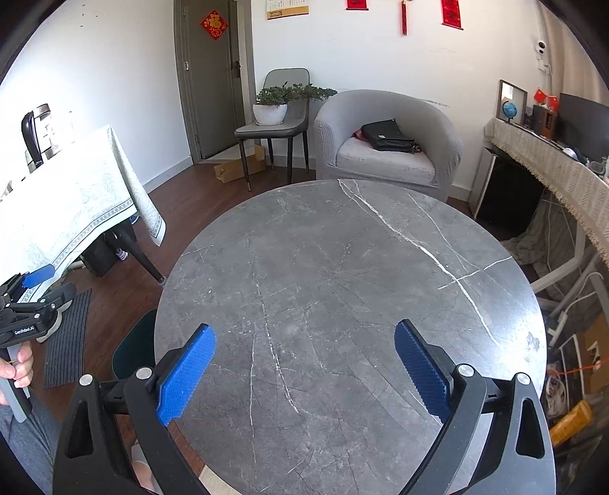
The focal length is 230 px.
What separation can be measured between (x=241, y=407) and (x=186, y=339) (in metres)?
0.086

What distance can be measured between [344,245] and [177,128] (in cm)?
234.9

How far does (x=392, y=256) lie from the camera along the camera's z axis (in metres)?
0.269

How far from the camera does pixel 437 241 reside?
288mm

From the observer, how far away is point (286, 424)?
0.140 meters

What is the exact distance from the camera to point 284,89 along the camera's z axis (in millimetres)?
1137

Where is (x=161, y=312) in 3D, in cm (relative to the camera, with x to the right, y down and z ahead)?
(-15.3, 6.1, 21.4)

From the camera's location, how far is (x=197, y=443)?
0.399 feet

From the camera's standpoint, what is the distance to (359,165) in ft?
3.310

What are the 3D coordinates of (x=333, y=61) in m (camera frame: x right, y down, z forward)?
(0.199, -1.309, 1.156)

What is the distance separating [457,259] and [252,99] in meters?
1.894

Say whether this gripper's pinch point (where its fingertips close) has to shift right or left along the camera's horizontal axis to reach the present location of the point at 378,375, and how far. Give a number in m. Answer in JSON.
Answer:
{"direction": "right", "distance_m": 0.059}

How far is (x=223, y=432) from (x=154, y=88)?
2401 mm

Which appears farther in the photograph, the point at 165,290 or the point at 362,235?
the point at 362,235

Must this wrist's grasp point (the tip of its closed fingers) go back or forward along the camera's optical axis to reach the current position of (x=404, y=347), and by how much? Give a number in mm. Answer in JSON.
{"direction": "back", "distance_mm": 33}

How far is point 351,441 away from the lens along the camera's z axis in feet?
0.418

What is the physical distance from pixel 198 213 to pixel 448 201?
1720 millimetres

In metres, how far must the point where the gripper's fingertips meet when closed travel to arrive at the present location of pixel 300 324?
0.082

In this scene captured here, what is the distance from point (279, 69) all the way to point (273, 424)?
1873 millimetres

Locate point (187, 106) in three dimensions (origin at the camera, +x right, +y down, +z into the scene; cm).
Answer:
(-115.6, -148.6, 175.3)

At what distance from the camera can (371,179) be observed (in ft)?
3.375

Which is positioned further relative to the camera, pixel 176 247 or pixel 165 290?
pixel 176 247

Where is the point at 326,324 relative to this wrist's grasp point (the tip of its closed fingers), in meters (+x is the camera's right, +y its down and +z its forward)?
(0.019, 0.025, 0.076)

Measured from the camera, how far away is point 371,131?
1158mm

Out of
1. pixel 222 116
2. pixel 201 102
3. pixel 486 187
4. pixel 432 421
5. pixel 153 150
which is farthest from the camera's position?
pixel 222 116

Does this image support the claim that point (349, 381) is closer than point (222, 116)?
Yes

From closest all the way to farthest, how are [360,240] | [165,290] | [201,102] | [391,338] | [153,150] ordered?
[391,338], [165,290], [360,240], [153,150], [201,102]
